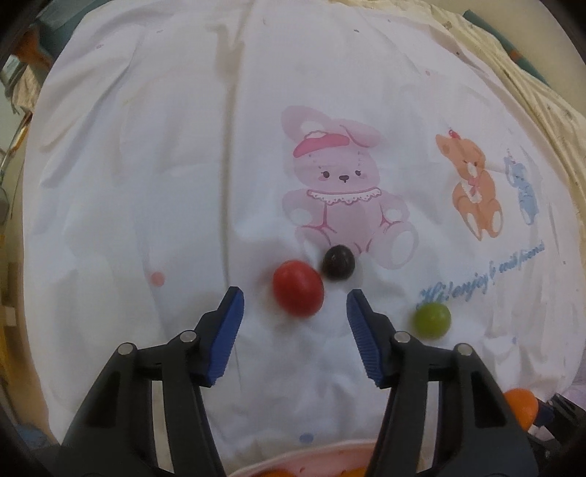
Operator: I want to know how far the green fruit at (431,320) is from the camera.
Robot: 138 millimeters
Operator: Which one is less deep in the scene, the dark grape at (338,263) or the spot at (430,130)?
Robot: the dark grape at (338,263)
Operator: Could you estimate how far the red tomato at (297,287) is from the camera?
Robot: 131 millimeters
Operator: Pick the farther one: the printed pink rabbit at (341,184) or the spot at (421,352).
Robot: the printed pink rabbit at (341,184)
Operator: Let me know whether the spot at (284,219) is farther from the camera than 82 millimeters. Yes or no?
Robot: yes
